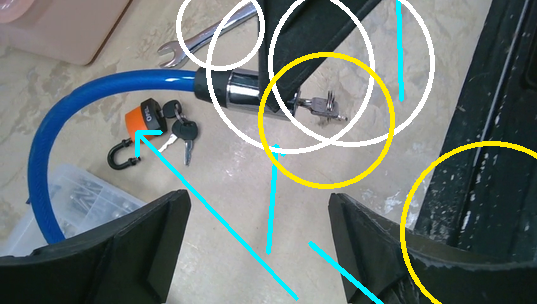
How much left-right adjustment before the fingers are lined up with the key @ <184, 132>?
Left by 97 mm
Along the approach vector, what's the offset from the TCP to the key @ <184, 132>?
~155 mm
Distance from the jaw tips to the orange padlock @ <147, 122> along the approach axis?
~162 mm
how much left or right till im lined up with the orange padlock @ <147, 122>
Left by 140 mm
